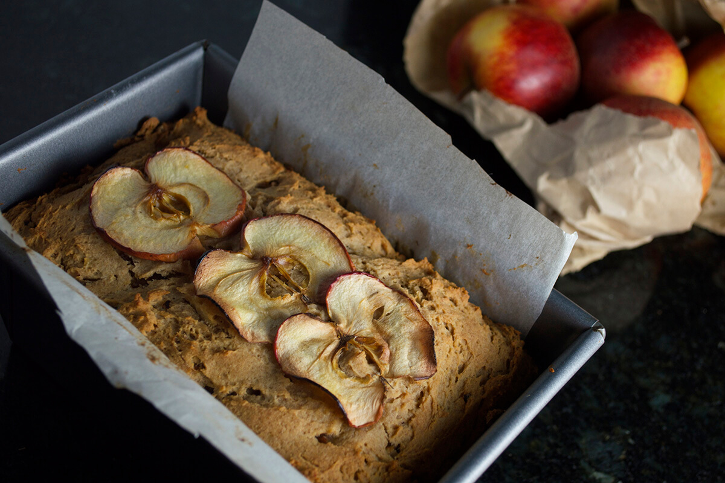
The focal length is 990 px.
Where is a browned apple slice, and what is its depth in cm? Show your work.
Position in the image: (273, 273)
Endpoints: (215, 301), (340, 242)
Span in the image = sqrt((340 - 215)**2 + (301 - 242)**2) = 138 px
True span ~ 5.7 cm
Distance = focal length * true span / span in the image = 990 * 5.7 / 138 = 40.9 cm
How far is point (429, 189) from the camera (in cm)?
45.1
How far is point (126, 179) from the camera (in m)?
0.434
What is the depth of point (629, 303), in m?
0.534
